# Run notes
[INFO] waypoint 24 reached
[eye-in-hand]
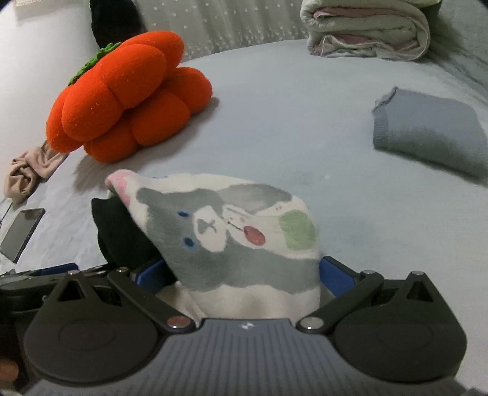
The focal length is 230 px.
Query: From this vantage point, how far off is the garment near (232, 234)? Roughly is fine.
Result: It's about 121 millimetres away.
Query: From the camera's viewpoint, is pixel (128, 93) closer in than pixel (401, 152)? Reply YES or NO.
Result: NO.
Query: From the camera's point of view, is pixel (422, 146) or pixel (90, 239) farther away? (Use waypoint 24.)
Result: Pixel (90, 239) sits farther back.
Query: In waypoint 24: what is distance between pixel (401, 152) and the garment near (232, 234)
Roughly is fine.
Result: It comes to 283 millimetres.
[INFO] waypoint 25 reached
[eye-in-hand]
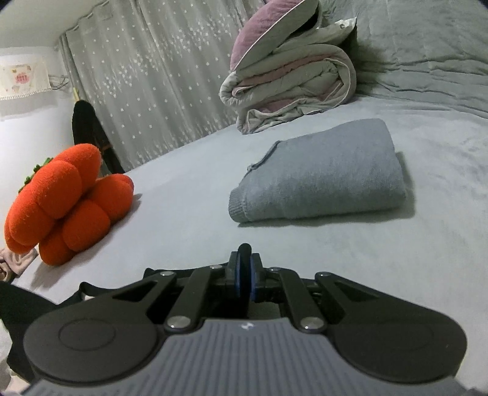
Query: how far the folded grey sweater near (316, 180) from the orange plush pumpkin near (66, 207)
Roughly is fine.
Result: Roughly 500 millimetres in a straight line.
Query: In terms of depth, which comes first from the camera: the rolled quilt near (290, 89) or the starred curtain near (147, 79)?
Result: The rolled quilt sits closer.
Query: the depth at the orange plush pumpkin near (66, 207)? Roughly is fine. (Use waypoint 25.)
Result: It's about 387 millimetres away.
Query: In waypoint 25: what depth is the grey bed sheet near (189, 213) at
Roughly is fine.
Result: About 376 millimetres.
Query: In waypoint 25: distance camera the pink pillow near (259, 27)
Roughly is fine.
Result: That's 567 millimetres.
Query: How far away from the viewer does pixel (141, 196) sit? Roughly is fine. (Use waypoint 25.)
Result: Looks like 627 millimetres.
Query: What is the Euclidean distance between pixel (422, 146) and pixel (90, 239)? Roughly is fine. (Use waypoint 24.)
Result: approx 500 millimetres
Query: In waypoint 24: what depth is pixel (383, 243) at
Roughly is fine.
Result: The camera is 190 millimetres from pixel (383, 243).
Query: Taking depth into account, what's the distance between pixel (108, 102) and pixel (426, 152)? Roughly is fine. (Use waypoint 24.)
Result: It comes to 499 millimetres.
